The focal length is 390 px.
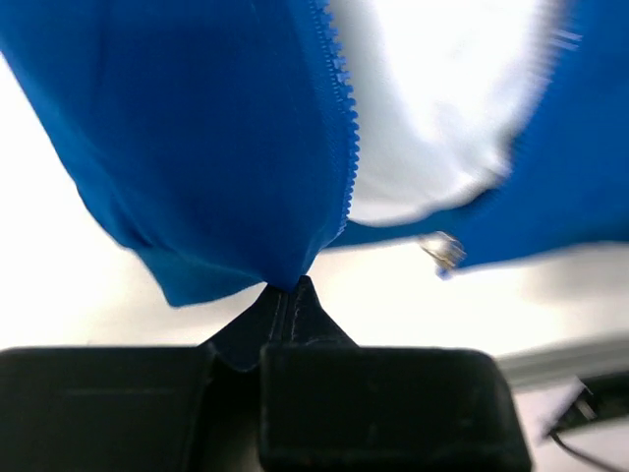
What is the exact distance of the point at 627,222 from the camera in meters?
0.25

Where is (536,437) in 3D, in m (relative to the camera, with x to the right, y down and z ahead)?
(0.252, 0.217, 0.419)

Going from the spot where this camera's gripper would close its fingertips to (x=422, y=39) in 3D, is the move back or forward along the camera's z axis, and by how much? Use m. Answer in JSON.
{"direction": "back", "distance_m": 0.027}

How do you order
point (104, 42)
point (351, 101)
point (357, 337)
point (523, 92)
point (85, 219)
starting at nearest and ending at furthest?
point (104, 42)
point (351, 101)
point (523, 92)
point (85, 219)
point (357, 337)

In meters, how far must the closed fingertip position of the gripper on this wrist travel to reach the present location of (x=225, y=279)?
0.04

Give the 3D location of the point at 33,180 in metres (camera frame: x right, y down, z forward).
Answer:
(-0.119, -0.026, 0.166)

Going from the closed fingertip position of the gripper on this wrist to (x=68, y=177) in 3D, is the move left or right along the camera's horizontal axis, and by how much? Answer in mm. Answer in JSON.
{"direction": "left", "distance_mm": 100}

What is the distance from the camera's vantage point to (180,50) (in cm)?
10.0

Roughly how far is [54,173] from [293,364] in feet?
0.58

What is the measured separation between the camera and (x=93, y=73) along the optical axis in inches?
4.09

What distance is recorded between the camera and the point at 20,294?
19.5 centimetres

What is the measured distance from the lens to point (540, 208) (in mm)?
223

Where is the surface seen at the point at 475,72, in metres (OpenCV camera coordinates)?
(0.061, -0.061, 0.139)

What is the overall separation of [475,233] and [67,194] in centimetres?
21.9

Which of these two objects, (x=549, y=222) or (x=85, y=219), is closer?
(x=85, y=219)

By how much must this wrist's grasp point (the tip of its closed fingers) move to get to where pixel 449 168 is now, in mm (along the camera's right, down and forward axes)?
(66, -47, 13)

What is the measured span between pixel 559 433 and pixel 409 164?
43.4cm

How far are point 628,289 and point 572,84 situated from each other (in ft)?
0.75

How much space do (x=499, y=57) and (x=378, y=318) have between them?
17.2 cm

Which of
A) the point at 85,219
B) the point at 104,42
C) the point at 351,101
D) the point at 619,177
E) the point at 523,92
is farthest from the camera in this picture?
the point at 619,177

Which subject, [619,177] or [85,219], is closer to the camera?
[85,219]

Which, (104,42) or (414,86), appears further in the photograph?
(414,86)

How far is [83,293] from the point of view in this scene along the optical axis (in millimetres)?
203

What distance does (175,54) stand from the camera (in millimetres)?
101

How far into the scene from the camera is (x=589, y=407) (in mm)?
398

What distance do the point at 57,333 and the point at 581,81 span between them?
289 millimetres

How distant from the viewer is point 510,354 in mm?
323
